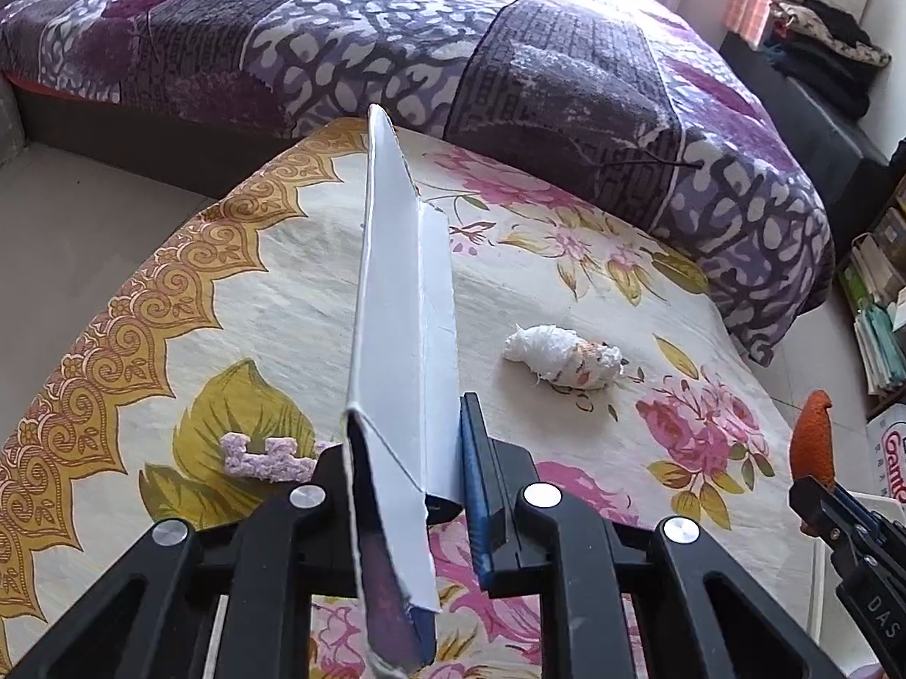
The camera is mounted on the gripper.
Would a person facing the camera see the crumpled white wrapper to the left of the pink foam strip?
yes

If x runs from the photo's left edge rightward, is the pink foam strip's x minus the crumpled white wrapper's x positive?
no

